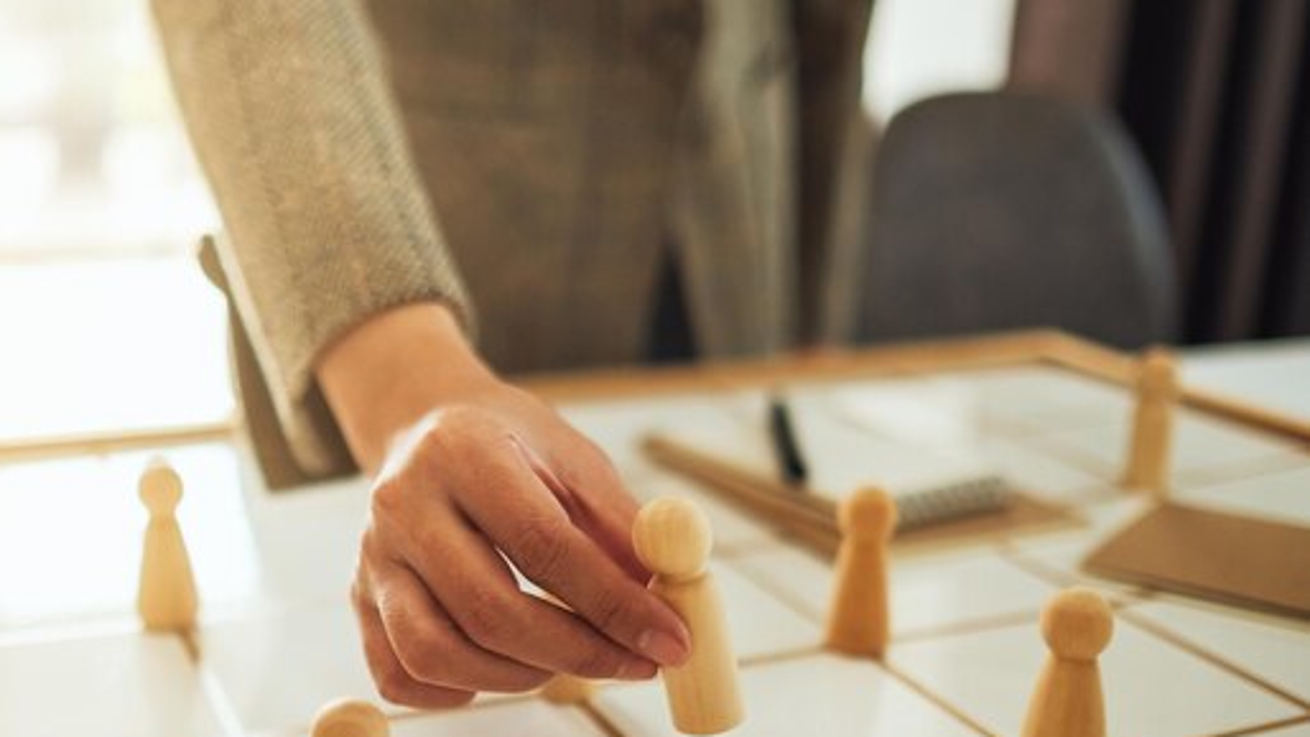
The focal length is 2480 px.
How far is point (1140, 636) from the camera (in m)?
0.824
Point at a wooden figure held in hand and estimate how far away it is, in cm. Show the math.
Location: (699, 613)
Edge pixels: (666, 498), (717, 733)
Size in the image = √((717 - 666)² + (733 - 498)²) = 240 px
Real size ≈ 6.7 cm
Depth = focal length · real size / size in the image = 2480 · 6.7 / 240 = 69.2 cm
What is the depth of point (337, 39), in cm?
81.8
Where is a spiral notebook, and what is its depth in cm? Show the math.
Location: (837, 467)
Edge pixels: (643, 442), (1013, 493)
Size in the image = √((1013 - 643)² + (493 - 442)²) = 373 px
Real size ≈ 14.3 cm
Depth = focal length · real size / size in the image = 2480 · 14.3 / 373 = 95.1 cm
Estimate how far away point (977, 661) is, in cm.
80.4
